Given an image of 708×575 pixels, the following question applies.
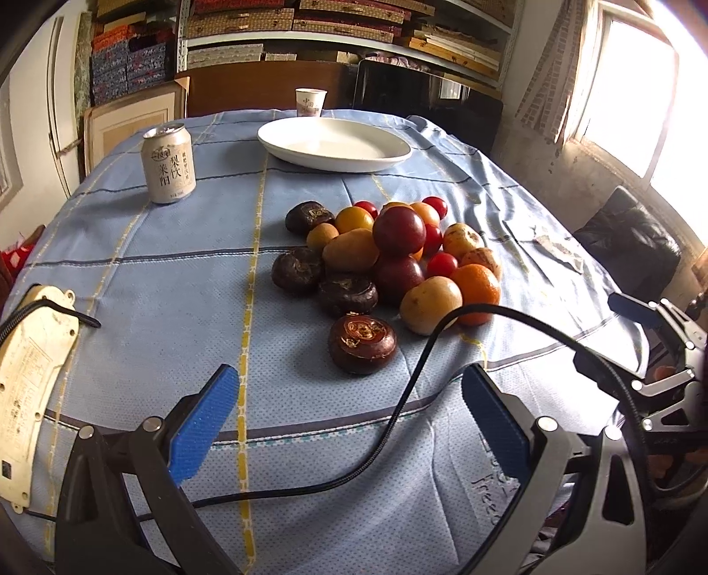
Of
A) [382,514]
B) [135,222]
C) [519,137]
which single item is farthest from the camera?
[519,137]

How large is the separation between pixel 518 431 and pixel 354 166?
0.338m

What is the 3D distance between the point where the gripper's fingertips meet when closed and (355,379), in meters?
0.029

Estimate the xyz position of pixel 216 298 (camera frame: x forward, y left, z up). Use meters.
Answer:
(0.188, 0.101, -0.005)

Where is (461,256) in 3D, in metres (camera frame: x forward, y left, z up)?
(0.241, -0.105, 0.033)

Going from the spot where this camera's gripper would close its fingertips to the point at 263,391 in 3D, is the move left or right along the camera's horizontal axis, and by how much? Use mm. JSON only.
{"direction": "left", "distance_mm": 48}

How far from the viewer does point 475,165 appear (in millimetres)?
512

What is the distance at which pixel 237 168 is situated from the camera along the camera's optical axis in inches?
13.28

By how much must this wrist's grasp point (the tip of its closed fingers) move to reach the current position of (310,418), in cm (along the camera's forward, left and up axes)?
(0.2, 2.1, -3.2)

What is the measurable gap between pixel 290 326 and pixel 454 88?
5.409 ft

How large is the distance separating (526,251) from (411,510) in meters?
0.346

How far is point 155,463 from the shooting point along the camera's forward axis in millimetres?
46

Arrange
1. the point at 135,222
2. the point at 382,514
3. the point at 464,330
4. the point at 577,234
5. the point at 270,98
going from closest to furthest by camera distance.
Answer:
the point at 382,514 → the point at 464,330 → the point at 135,222 → the point at 577,234 → the point at 270,98

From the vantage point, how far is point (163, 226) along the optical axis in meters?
0.237

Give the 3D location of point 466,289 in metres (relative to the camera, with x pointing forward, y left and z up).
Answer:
(0.185, -0.084, 0.001)

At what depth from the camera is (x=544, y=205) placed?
4.120 feet

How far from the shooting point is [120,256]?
0.652 feet

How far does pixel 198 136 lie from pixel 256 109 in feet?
2.911

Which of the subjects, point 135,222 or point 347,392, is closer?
point 347,392

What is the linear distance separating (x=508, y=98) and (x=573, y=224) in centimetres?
91.1

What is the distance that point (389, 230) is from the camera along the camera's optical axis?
0.186 m

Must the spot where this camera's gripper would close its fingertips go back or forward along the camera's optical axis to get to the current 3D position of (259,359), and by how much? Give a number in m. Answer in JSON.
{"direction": "forward", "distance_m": 0.026}

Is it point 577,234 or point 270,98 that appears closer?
point 577,234

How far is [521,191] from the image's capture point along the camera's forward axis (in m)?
0.447

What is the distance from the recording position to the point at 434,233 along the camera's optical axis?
0.827ft

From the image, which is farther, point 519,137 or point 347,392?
point 519,137

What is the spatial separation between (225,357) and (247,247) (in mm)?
116
